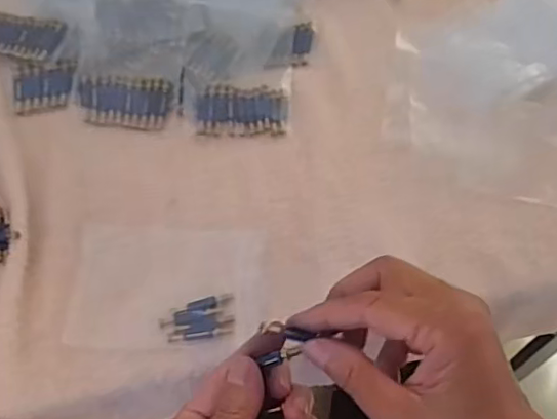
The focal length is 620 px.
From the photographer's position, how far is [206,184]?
44.4 centimetres

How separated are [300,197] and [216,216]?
5.8cm

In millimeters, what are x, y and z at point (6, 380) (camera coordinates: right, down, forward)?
(-160, 102, 379)

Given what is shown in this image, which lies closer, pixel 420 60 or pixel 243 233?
pixel 243 233

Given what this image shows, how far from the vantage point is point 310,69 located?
49.4 cm

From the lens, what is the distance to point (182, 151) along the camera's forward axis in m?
0.461

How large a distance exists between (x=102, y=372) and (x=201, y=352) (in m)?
0.061

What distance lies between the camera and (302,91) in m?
0.483

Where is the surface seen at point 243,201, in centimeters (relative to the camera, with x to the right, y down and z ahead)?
(-2.3, -0.5, 43.4)

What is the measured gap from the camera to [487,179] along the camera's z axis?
0.436 meters

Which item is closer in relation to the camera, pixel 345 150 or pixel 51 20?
pixel 345 150

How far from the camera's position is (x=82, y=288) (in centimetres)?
40.5

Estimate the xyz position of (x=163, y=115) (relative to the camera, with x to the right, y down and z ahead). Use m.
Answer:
(-0.083, -0.068, 0.475)

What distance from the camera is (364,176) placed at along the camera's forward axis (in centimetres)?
44.2

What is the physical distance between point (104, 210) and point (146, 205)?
0.090 ft

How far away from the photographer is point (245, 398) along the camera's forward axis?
29.2 centimetres

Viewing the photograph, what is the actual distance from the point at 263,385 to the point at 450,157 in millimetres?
234

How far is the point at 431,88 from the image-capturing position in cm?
47.3

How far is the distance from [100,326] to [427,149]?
0.254 meters

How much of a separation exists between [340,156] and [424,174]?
62mm

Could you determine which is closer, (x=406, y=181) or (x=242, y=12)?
(x=406, y=181)
